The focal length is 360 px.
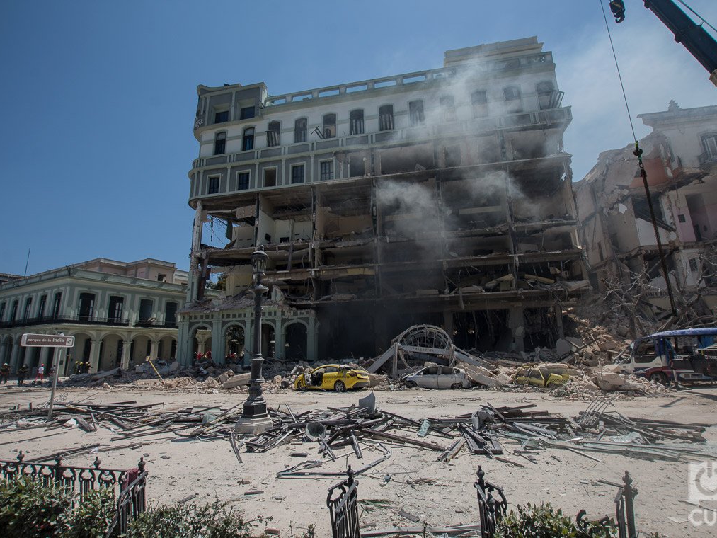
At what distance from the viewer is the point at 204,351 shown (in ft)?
145

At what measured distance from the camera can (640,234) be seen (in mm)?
25435

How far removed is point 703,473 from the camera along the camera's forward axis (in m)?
5.22

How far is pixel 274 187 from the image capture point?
29.8 meters

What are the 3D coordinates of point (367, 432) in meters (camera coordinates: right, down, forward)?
(0.21, 3.64, 8.01)

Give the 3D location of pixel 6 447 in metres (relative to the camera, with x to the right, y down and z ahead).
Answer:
(-7.59, 3.86, 7.91)

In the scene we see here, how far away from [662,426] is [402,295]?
717 inches

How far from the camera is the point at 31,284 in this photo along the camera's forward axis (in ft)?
126

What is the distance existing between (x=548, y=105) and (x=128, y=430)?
32230 millimetres

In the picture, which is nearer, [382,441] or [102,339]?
[382,441]

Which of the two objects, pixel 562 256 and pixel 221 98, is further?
pixel 221 98

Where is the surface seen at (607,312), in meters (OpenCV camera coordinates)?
(16.60, 2.88, 23.47)

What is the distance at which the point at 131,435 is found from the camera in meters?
8.72

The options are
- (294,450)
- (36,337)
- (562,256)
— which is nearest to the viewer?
(294,450)

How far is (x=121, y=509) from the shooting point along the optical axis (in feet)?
11.0

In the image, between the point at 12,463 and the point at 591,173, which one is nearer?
the point at 12,463

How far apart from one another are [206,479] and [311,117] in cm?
3110

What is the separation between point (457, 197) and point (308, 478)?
2702cm

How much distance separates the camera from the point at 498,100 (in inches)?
1111

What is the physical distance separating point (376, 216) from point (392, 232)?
196 centimetres

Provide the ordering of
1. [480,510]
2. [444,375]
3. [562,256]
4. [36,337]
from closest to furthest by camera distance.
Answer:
[480,510], [36,337], [444,375], [562,256]

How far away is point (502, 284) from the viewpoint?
983 inches

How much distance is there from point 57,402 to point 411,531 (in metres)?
15.8
